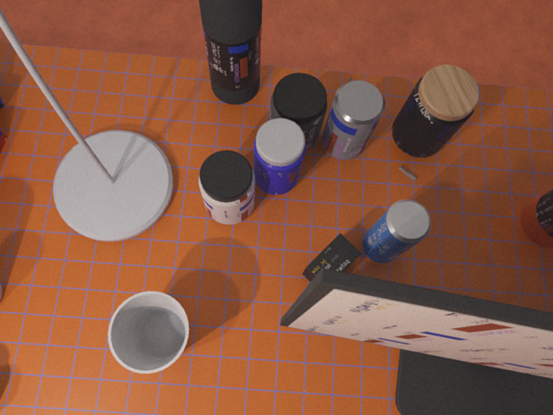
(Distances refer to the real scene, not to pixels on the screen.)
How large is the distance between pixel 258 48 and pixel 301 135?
5.67 inches

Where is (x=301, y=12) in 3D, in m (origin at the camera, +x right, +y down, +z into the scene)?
(0.085, -0.661, 1.611)

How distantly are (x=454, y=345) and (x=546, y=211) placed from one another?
33.7cm

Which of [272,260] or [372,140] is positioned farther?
[372,140]

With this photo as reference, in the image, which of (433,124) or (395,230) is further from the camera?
(433,124)

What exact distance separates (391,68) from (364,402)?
121.0 cm

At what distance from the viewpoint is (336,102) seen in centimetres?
60.9

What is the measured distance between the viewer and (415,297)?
0.784 feet

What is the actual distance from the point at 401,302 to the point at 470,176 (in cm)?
53.3

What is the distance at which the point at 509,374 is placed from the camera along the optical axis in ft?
2.053

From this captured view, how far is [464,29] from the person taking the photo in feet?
5.329

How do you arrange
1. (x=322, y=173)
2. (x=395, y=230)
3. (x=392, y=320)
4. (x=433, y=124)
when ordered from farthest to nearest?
(x=322, y=173) → (x=433, y=124) → (x=395, y=230) → (x=392, y=320)

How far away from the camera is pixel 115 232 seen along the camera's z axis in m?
0.647

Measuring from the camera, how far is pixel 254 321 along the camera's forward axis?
0.639 meters

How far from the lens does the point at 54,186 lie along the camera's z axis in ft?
2.176

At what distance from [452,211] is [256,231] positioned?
0.953 feet

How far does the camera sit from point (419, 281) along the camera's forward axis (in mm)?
667

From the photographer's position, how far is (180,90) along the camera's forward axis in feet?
2.418

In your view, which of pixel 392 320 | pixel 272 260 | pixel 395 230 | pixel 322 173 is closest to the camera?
pixel 392 320

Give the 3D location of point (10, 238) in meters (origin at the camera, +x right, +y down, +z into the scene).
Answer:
(-0.366, 0.043, 0.655)

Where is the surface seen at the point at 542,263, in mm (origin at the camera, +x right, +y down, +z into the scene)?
(382, 81, 684)

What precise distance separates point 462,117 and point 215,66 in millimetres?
334

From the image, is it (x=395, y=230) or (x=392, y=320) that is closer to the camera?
(x=392, y=320)
